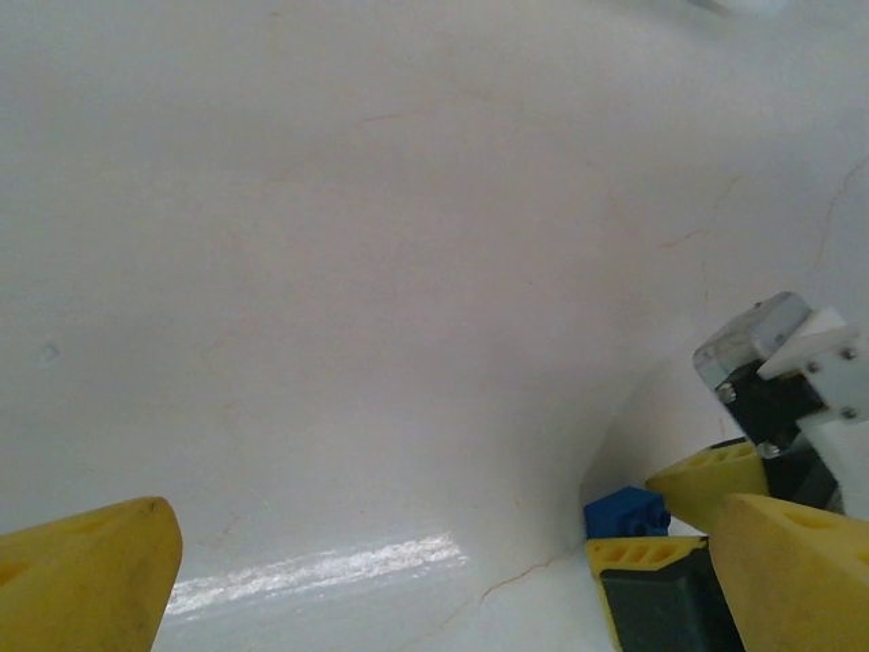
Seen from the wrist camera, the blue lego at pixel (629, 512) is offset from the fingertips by 3.3 in right.
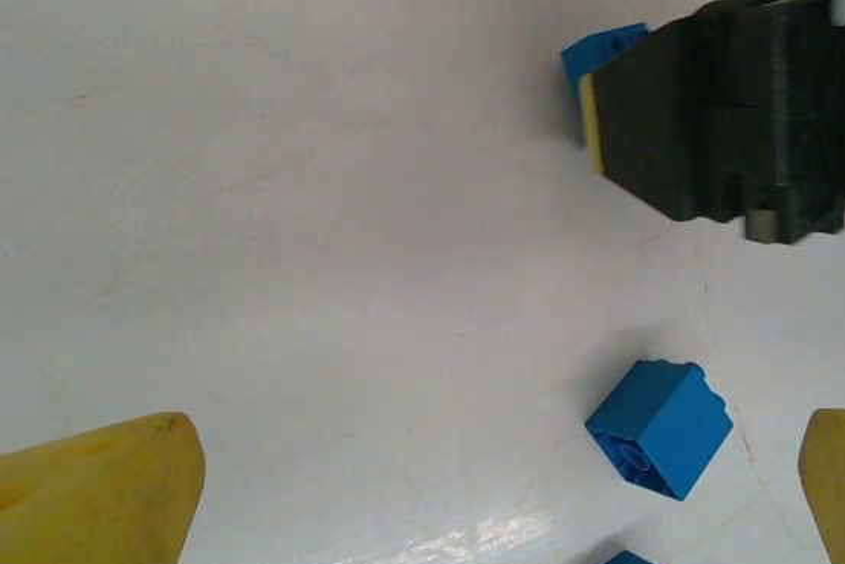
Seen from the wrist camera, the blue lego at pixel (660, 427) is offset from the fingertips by 2.3 in right.
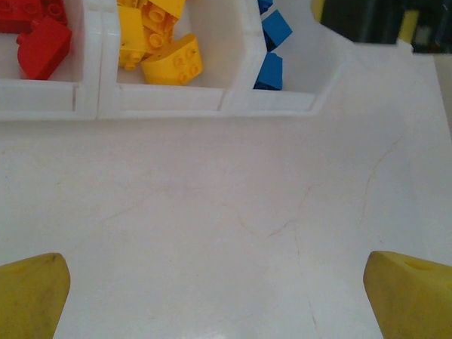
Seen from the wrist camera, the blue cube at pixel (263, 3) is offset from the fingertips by 2.2 in right.
